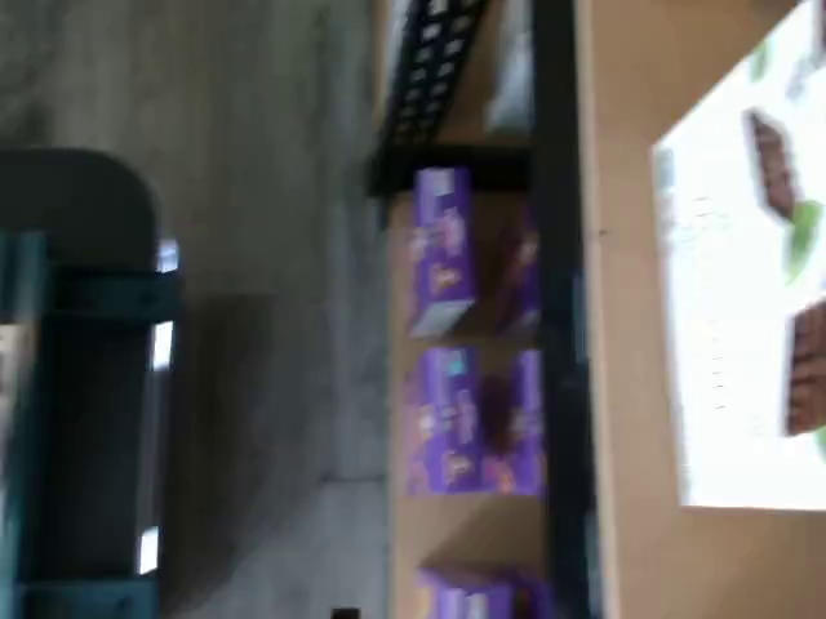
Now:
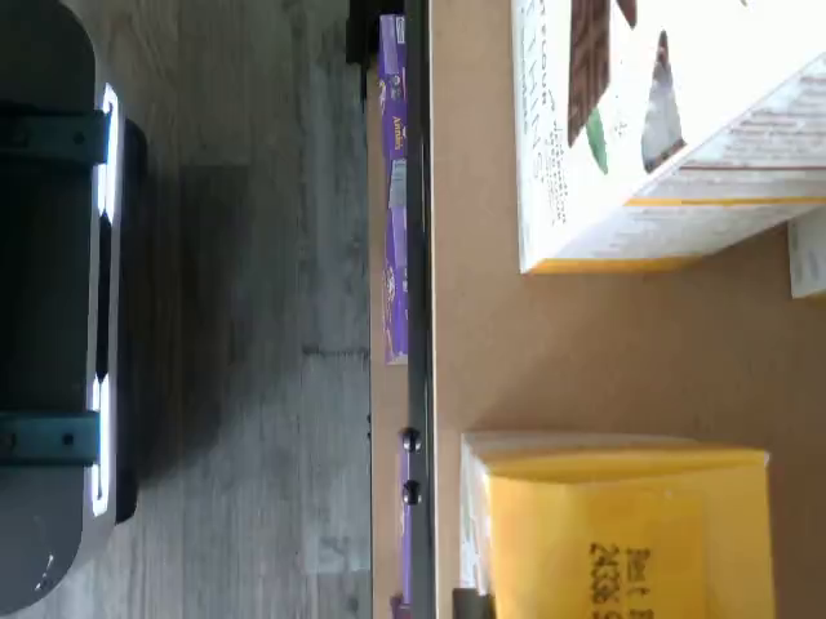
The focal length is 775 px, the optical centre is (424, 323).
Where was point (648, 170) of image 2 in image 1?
out of view
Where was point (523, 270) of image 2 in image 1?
[685, 504]
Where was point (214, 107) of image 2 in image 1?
[238, 239]
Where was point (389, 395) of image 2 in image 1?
[410, 528]
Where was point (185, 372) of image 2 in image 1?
[201, 503]
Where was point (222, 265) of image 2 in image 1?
[242, 393]
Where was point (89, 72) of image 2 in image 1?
[151, 228]
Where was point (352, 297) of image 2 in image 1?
[370, 425]
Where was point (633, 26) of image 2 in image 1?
out of view
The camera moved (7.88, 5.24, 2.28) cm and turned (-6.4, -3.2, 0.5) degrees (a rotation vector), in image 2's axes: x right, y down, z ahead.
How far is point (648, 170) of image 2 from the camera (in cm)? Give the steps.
Match in image 1: out of view, so can't triangulate
Estimated depth ~ 15.1 cm
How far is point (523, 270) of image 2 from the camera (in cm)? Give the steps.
Match in image 1: (685, 504)
Lens distortion: small
Without the rotation = (685, 504) rotated by (6.4, 3.2, -0.5) degrees = (730, 415)
Parallax in x = 730 - 523 = 207 px
Pixels from centre = 730 - 424 = 306 px
Depth = (focal length * move right - pixels from centre * move ahead) / parallax = (775 * 7.88 - 306 * 2.28) / 207 = (6107 - 697.68) / 207 = 5409.32 / 207 = 26.1 cm
